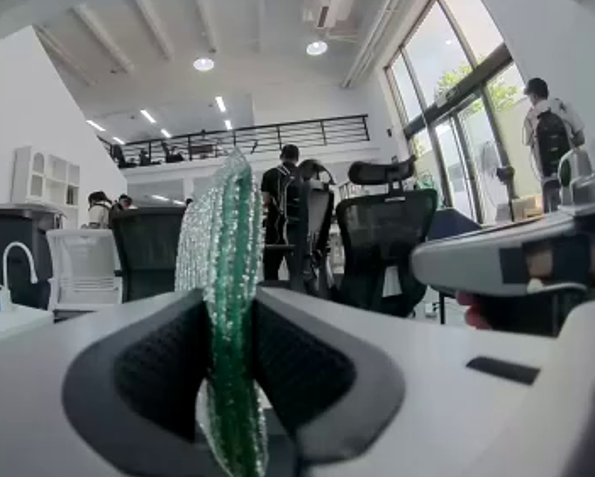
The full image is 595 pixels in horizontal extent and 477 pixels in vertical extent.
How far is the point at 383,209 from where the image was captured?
4.145 feet

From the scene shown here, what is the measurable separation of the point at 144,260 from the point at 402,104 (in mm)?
6651

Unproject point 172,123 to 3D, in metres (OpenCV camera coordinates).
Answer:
(-3.370, -3.090, 5.852)

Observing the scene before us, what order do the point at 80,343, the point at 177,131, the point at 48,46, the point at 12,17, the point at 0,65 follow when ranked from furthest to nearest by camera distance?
the point at 177,131 > the point at 48,46 > the point at 0,65 > the point at 12,17 > the point at 80,343

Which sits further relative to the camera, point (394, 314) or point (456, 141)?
point (456, 141)

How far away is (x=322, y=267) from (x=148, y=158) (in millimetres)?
6492

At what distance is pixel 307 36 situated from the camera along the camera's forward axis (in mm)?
5086

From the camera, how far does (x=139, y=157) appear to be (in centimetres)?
580.6

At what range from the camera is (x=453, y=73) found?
3.942 metres

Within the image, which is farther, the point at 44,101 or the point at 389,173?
the point at 44,101

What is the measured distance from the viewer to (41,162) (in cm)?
193.2

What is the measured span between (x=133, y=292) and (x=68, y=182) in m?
2.730

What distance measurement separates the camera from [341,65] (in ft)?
20.417

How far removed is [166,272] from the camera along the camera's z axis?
1247 millimetres

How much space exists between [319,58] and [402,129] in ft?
9.703

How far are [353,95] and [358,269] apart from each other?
6.783 m

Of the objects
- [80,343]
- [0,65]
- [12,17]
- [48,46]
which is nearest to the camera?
[80,343]

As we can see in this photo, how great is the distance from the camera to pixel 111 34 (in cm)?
329.8

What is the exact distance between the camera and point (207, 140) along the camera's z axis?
634.0 centimetres

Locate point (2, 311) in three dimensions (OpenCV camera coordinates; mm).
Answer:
(-1258, 460, 699)

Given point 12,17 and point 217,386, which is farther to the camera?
point 12,17

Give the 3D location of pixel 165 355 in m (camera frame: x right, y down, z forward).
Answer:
(-0.039, 0.040, 0.075)

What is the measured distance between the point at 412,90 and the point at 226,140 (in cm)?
492.6
